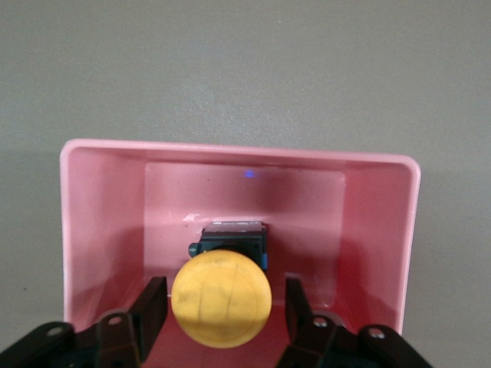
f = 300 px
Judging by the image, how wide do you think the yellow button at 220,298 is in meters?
about 0.037 m
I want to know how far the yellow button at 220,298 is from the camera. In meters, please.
about 0.109 m
